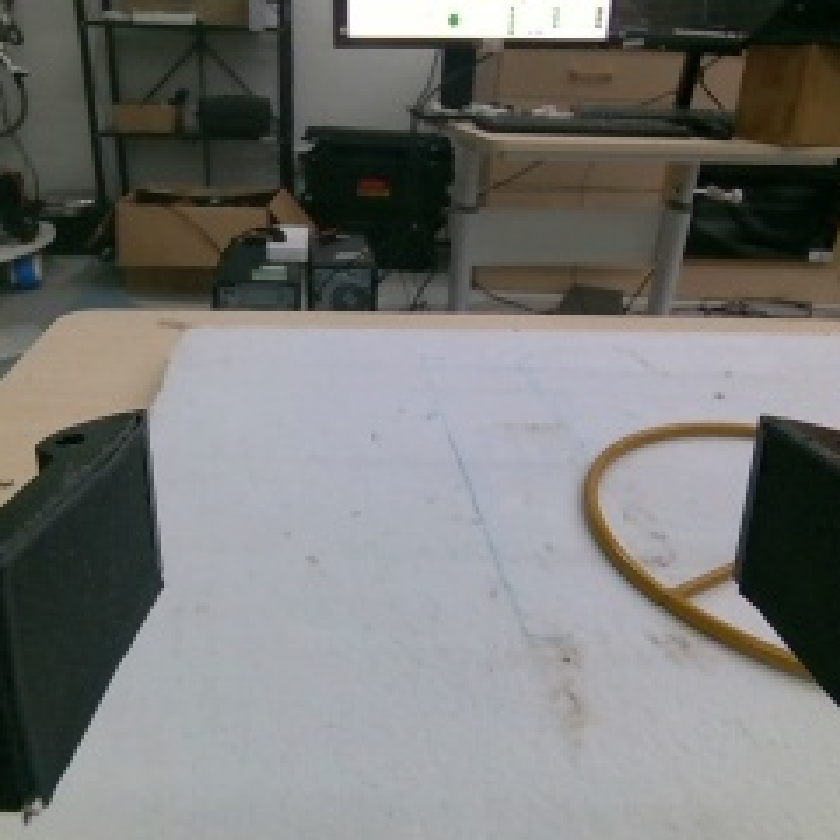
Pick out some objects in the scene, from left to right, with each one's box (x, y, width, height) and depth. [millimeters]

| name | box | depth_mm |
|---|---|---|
| metal shelving unit | [74, 0, 220, 206] | 2995 |
| cardboard box | [112, 102, 66, 31] | 2848 |
| cardboard box | [116, 189, 196, 81] | 2487 |
| black keyboard | [472, 112, 221, 24] | 1554 |
| white drawer cabinet | [476, 49, 266, 245] | 2457 |
| black keyboard | [570, 105, 165, 35] | 1629 |

